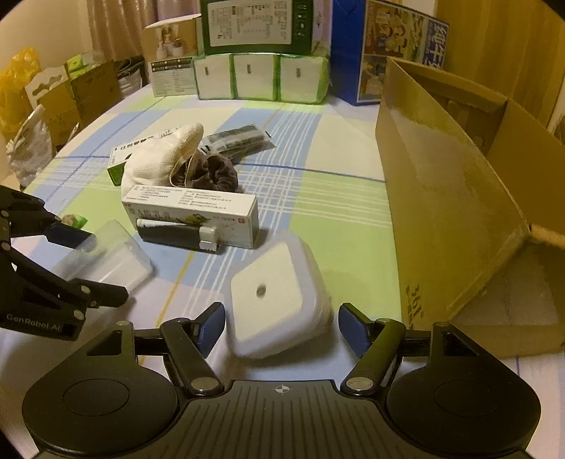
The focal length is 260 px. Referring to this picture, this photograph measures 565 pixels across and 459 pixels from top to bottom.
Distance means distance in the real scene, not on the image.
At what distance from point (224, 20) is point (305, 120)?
0.808 feet

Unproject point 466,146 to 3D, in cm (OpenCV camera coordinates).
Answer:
(9.3, -4.9, 10.2)

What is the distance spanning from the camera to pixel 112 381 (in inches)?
1.98

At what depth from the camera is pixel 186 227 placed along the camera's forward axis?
0.208m

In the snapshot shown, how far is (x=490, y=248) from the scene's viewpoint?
8.2 centimetres

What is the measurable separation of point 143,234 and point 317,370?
0.186 m

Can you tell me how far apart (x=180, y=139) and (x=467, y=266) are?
10.43 inches

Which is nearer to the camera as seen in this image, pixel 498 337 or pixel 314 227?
pixel 498 337

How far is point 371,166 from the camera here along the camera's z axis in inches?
12.15

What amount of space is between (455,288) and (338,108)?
1.372 ft

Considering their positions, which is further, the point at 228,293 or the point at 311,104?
the point at 311,104

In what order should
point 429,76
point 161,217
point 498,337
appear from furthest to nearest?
1. point 429,76
2. point 161,217
3. point 498,337

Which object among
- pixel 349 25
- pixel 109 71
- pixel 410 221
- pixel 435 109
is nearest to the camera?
pixel 435 109

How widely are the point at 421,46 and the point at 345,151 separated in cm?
36.0

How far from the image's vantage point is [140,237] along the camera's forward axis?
0.755 ft

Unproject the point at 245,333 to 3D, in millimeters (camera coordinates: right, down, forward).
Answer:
(-18, 43, 124)

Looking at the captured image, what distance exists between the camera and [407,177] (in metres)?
0.200

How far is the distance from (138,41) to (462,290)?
1.921 metres

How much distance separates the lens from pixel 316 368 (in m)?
0.157

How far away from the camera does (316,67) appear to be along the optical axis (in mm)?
378

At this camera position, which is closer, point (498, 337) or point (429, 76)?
point (498, 337)

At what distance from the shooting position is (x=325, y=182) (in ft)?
0.934

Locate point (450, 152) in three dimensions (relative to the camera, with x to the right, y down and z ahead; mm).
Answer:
(95, -52, 121)
